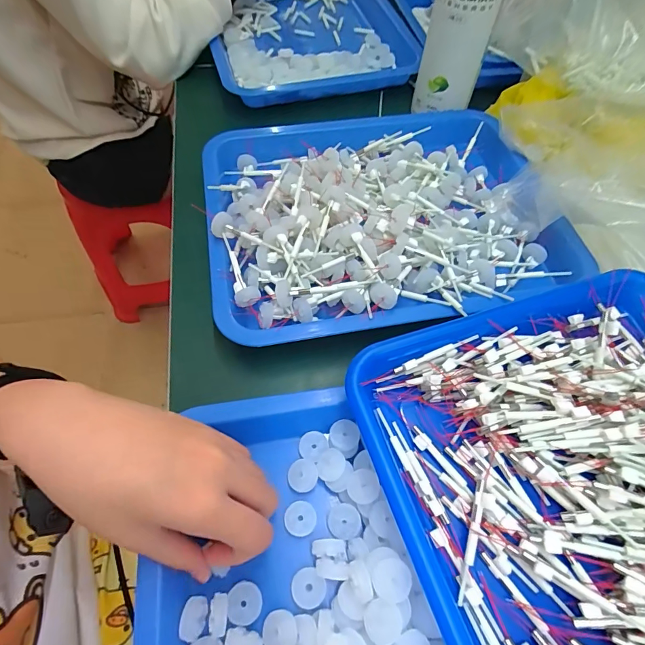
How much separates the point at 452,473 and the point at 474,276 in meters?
0.18

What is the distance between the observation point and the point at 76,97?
67.7 cm

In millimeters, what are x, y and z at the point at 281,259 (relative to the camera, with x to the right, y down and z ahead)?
(-34, -52, 338)

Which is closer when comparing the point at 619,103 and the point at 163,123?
the point at 619,103

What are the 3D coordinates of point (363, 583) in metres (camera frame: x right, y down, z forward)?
(0.023, 0.148, 0.229)

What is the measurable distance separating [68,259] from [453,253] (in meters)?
1.34

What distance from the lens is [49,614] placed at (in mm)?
335

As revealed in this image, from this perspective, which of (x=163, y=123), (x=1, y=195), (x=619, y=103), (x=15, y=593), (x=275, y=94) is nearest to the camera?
(x=15, y=593)

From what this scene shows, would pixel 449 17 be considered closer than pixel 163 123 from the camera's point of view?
Yes

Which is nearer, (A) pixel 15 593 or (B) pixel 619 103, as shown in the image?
(A) pixel 15 593

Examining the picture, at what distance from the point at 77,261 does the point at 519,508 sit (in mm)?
1432

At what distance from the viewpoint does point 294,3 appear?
635 mm

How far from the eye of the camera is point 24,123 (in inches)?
27.61

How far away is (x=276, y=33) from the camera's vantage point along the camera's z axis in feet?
1.97

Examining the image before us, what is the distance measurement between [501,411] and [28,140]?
84.5 cm

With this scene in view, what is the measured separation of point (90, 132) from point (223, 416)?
0.68 m

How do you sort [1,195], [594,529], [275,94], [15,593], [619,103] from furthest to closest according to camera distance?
1. [1,195]
2. [275,94]
3. [619,103]
4. [15,593]
5. [594,529]

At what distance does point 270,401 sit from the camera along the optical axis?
0.919 ft

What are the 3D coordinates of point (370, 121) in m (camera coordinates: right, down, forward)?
(0.054, -0.225, 0.452)

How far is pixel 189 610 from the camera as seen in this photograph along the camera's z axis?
0.758 feet

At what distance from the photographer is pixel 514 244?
0.39 meters

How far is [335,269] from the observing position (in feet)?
1.12

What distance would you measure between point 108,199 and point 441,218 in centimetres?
73.9
